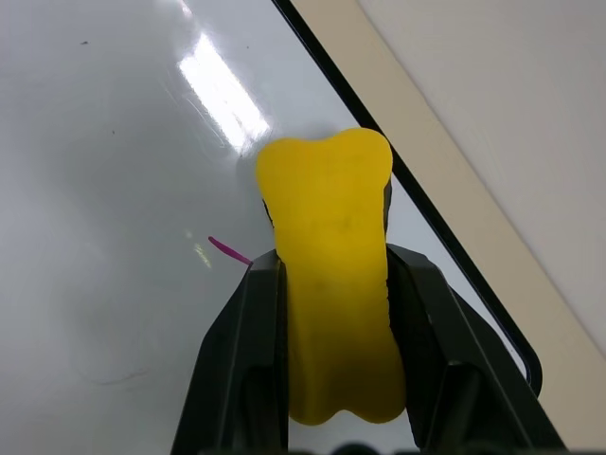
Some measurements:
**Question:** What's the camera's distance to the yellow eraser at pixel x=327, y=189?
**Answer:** about 91 mm

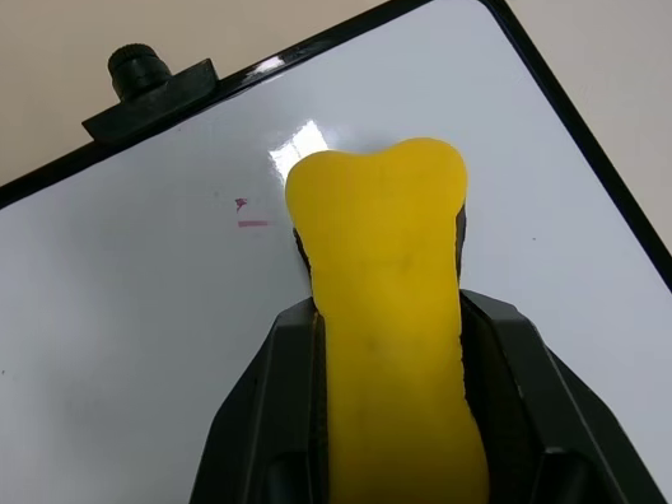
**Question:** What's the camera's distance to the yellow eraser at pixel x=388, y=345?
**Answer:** about 83 mm

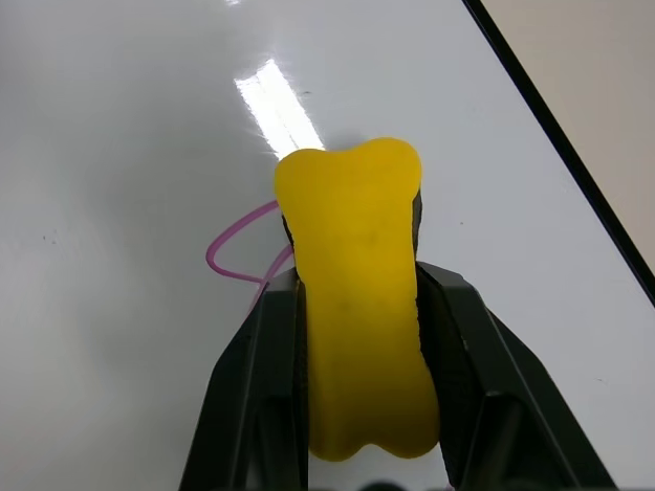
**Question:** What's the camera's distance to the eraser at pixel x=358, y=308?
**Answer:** about 81 mm

